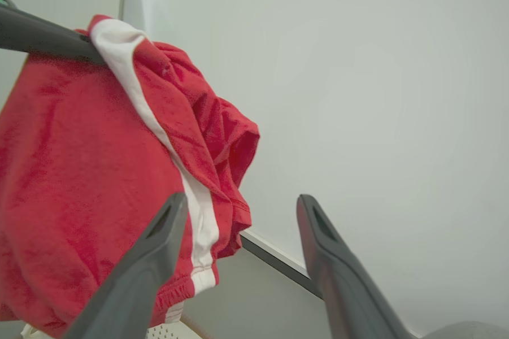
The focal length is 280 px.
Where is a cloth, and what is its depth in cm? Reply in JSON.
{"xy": [117, 134], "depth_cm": 15.5}
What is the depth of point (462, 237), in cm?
56.5
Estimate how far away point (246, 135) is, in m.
0.193
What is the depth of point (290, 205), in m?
0.803
